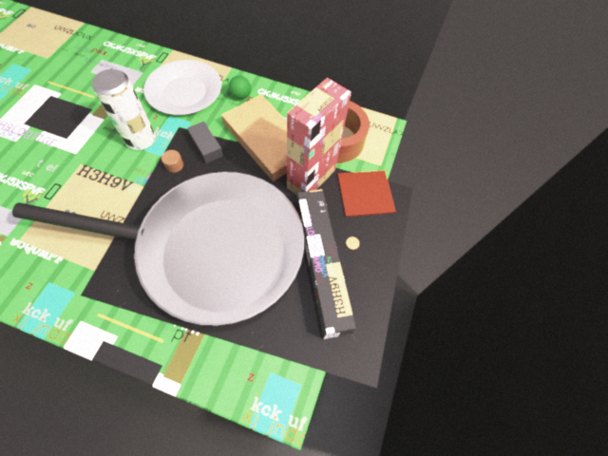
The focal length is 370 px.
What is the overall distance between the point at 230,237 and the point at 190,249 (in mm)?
63

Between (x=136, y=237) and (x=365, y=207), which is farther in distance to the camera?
(x=365, y=207)

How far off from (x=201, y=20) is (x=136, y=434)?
129.2cm

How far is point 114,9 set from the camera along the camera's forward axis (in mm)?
1109

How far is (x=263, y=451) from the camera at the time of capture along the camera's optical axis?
46.84 inches

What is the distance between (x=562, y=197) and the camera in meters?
0.648

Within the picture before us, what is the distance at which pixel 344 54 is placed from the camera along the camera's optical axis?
95.9 cm

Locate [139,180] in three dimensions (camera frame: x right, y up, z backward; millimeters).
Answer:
(-279, 80, -621)

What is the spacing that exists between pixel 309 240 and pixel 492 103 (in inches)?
72.50

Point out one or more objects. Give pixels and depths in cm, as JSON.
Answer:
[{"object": "block", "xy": [205, 142], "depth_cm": 63.5}, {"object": "tile", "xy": [366, 193], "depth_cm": 62.4}, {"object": "box", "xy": [325, 266], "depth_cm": 52.4}]

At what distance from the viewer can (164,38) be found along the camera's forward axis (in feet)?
3.723

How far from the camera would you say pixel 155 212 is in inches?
21.66

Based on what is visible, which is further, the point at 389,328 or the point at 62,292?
the point at 389,328

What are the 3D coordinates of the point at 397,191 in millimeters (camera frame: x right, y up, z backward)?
(161, 63, -633)

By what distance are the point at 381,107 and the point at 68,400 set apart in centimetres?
138.3

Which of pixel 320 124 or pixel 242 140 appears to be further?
pixel 242 140

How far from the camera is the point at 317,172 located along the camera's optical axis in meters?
0.578

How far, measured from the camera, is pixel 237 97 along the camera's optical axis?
0.694 meters
